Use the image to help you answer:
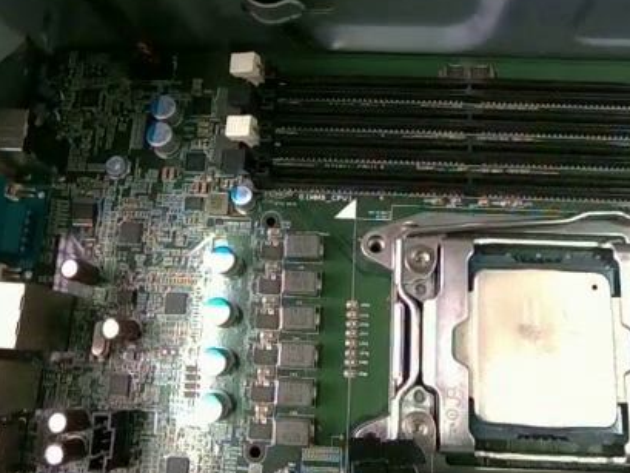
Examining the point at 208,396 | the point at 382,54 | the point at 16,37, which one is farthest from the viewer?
the point at 382,54

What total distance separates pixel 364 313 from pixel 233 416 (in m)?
0.047

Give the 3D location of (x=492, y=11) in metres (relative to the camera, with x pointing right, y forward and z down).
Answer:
(0.052, 0.173, -0.066)

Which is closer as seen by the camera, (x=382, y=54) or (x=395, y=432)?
(x=395, y=432)

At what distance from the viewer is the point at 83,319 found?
0.185 m

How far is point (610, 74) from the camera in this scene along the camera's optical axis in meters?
0.185

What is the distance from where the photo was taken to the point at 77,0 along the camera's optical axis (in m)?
0.168

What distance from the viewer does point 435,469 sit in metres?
0.165

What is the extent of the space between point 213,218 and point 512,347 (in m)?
0.095

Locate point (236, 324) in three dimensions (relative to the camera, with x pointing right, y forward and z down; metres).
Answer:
(-0.023, 0.181, 0.026)

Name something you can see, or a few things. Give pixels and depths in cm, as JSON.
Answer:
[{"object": "green motherboard", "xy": [170, 291], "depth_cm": 18.4}]

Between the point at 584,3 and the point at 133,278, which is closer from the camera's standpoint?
the point at 584,3

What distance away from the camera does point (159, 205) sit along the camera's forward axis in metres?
0.190

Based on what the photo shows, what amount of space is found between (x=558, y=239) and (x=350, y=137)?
6.9cm

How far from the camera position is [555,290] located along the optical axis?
16.8 centimetres

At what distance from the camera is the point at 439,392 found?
166 mm

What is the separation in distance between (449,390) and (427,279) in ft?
0.102

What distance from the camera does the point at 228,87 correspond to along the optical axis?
196 millimetres
